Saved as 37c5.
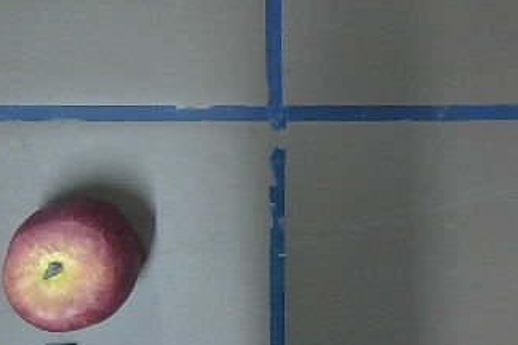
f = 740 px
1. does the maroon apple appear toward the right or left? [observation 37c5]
Left.
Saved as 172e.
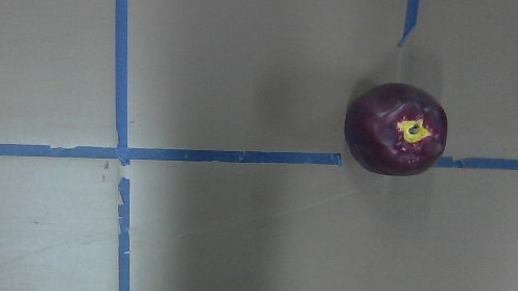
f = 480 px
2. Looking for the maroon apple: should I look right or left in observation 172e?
Right.
